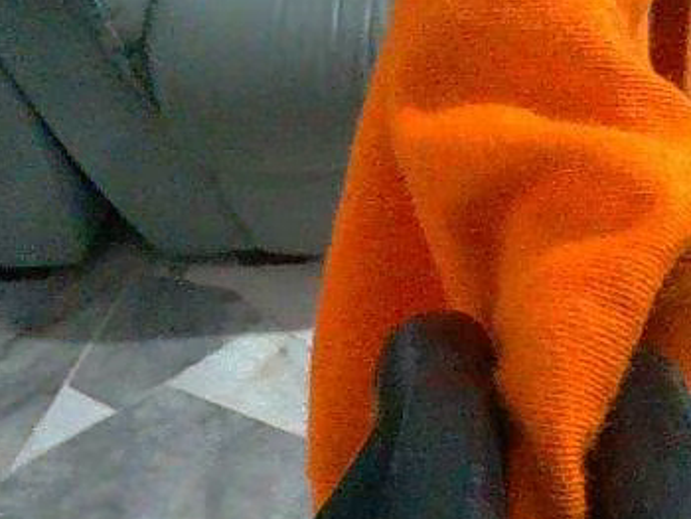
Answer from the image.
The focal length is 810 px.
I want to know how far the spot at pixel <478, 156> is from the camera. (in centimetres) Somewhere near 8.8cm.
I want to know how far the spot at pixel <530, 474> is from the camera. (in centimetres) Somewhere near 6.4cm.
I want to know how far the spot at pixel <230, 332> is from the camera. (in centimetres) Somewhere near 108.6cm.
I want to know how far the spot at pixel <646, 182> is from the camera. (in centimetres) Somewhere near 7.3cm.
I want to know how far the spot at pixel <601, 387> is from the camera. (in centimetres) Somewhere near 6.5cm.
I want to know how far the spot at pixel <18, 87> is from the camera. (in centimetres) Somewhere near 98.7cm.
